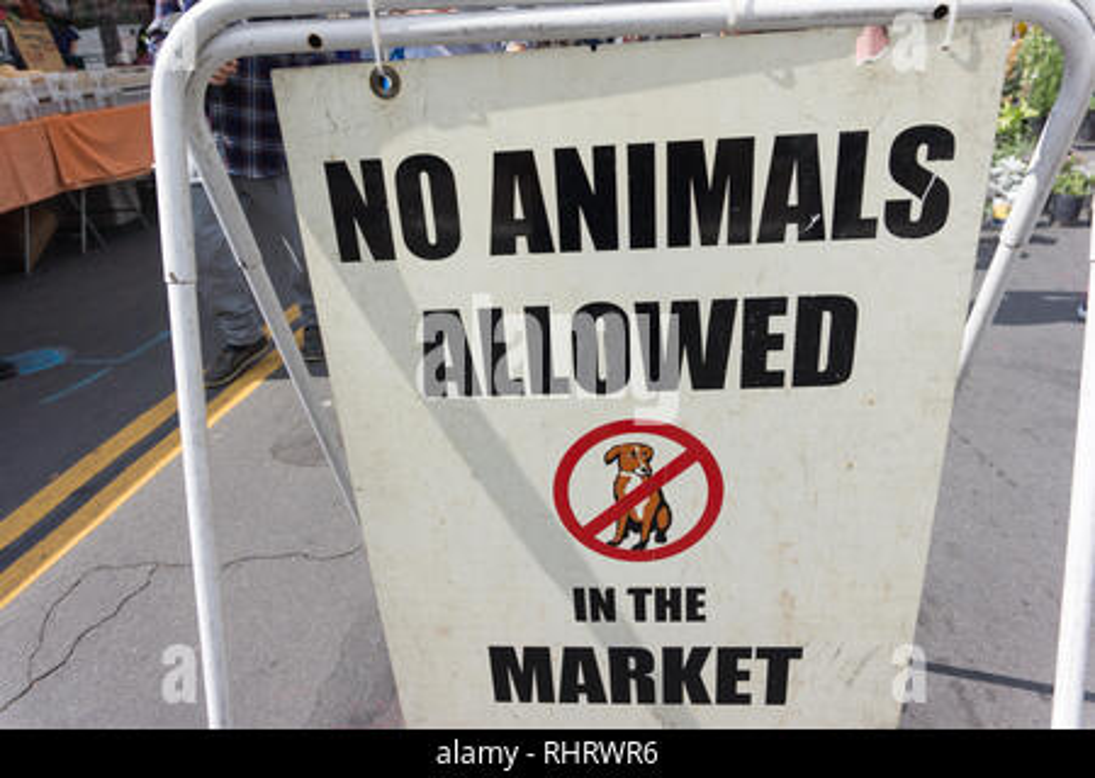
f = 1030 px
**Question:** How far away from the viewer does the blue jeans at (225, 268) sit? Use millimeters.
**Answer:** 3868 mm

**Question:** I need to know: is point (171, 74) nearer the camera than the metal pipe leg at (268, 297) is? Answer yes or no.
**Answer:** yes

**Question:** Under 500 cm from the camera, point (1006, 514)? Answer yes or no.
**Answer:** yes

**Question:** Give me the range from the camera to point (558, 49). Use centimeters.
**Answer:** 134.6 cm

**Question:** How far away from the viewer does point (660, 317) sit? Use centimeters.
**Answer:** 147.3 cm

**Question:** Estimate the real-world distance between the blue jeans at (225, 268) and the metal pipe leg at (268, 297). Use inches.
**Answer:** 92.7 in

